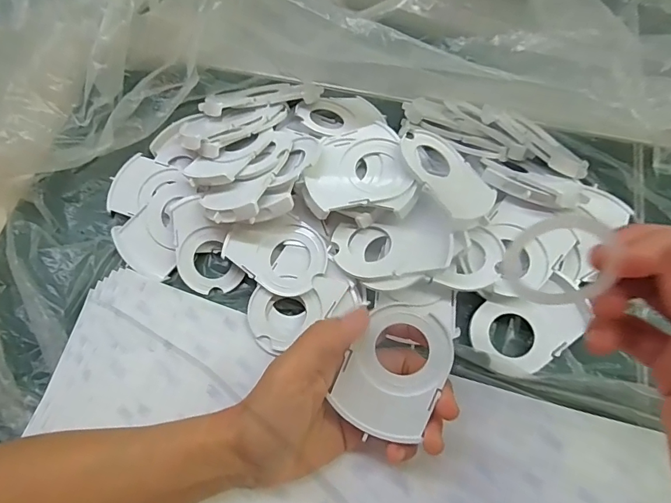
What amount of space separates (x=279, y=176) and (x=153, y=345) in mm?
151

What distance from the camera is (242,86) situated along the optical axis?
0.402 metres

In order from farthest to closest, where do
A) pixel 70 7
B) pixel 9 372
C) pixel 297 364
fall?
1. pixel 70 7
2. pixel 9 372
3. pixel 297 364

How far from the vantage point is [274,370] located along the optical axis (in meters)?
0.235

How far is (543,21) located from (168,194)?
12.03 inches

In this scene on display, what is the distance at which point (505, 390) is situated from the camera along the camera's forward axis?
12.16 inches

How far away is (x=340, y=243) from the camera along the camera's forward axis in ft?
1.058

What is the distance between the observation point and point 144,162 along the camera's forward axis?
361 mm

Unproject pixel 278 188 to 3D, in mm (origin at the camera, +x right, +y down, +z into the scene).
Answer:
(-42, -44, 308)

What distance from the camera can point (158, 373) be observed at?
0.297 meters

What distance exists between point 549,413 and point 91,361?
1.019ft

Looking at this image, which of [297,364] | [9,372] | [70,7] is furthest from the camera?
[70,7]

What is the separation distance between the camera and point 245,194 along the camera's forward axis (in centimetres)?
31.4

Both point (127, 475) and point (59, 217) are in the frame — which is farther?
point (59, 217)

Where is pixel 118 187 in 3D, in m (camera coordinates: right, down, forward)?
(-0.185, -0.054, 0.351)

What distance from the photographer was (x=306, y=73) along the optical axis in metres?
0.402

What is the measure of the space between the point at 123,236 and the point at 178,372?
0.387 feet

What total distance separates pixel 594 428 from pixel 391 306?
0.156m

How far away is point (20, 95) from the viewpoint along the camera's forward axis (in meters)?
0.309

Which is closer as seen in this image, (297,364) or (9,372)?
(297,364)

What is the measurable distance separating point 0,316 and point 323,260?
240 mm

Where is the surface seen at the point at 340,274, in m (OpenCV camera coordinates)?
(0.001, 0.016, 0.315)
